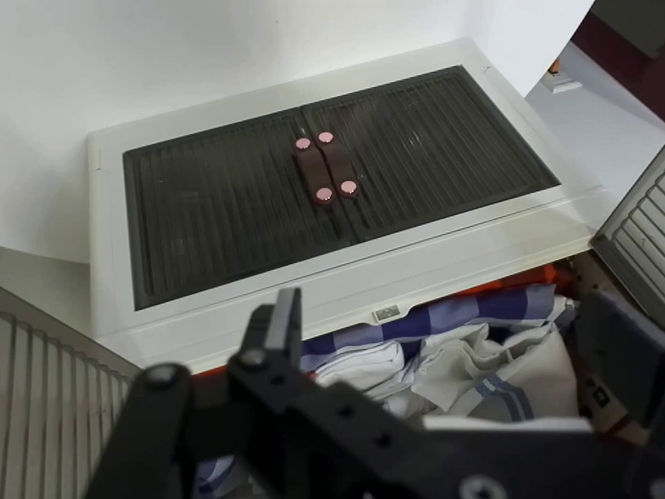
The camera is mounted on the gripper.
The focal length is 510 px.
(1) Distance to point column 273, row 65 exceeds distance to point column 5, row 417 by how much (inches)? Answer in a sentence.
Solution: From the camera, point column 273, row 65 is more distant than point column 5, row 417 by 11.1 in.
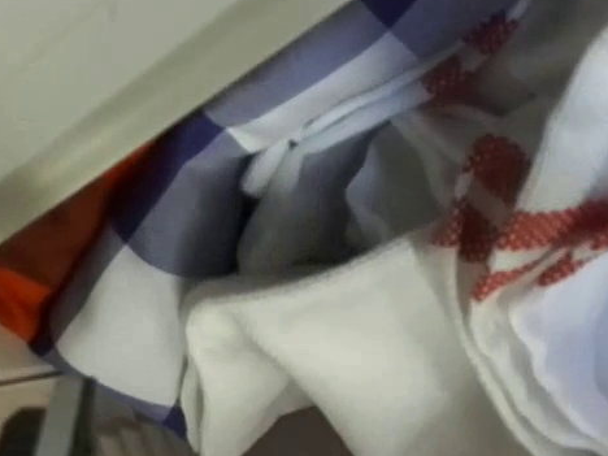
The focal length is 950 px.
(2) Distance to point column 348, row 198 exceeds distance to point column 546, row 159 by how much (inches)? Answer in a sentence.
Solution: From the camera, point column 348, row 198 is more distant than point column 546, row 159 by 3.0 in.
